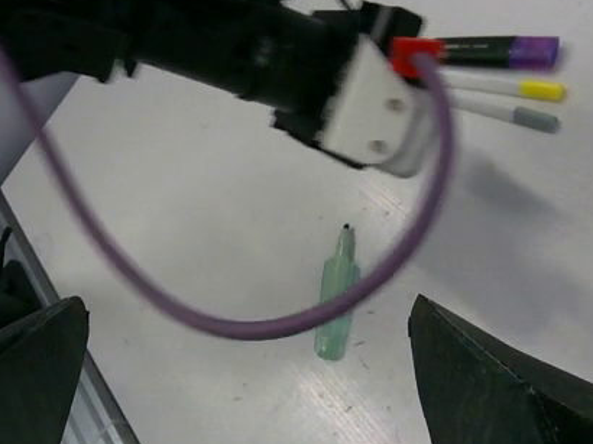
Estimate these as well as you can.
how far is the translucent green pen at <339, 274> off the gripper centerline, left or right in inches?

2.6 right

